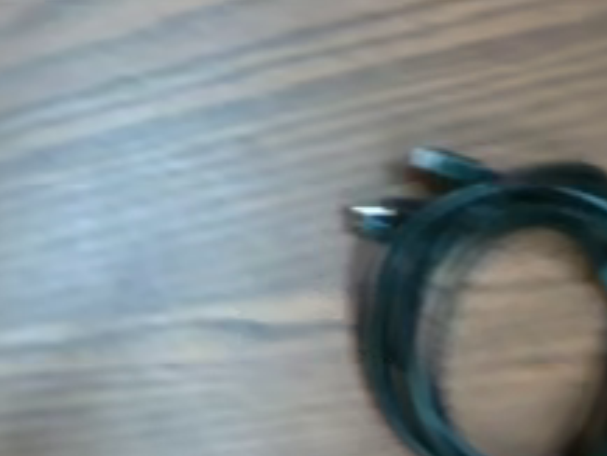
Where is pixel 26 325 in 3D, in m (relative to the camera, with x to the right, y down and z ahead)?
(-0.095, 0.033, 0.308)

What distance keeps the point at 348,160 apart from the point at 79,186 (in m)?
0.105

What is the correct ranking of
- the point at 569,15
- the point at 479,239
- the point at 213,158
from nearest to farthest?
the point at 213,158 → the point at 479,239 → the point at 569,15

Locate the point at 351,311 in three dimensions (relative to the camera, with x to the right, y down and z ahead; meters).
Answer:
(0.017, 0.031, 0.353)

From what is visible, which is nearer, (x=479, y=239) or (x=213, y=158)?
(x=213, y=158)

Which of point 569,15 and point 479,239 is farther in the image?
point 569,15

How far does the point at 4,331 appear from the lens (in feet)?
1.001

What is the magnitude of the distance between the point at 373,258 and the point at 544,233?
0.078m

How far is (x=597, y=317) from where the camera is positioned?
39.3 cm

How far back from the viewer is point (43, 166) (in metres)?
0.314

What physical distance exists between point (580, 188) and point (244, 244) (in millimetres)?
138

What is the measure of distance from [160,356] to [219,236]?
4.8 cm

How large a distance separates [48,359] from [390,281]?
0.126 m

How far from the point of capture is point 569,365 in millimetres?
385

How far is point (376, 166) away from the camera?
14.23 inches

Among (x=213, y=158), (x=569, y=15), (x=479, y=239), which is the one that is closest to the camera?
(x=213, y=158)

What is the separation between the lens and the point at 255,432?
33.5 cm

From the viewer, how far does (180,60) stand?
0.336m

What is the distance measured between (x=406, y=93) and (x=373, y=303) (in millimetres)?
87

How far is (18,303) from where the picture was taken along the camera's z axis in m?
0.307

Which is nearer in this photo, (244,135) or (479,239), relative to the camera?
(244,135)

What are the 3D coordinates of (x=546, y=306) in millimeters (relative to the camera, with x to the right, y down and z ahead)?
(98, 31, 384)

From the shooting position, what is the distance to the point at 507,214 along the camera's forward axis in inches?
14.23
